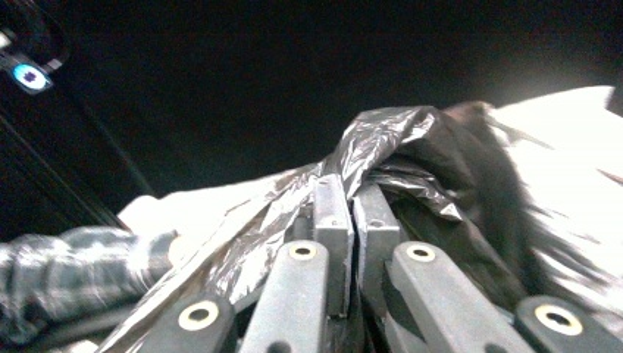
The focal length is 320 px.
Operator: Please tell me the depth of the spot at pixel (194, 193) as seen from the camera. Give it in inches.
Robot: 51.2 inches or so.
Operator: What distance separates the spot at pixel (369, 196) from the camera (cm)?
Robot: That's 9.3 centimeters.
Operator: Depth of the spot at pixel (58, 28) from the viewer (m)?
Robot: 0.904 meters from the camera.
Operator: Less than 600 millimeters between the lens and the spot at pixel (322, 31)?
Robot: Nope.
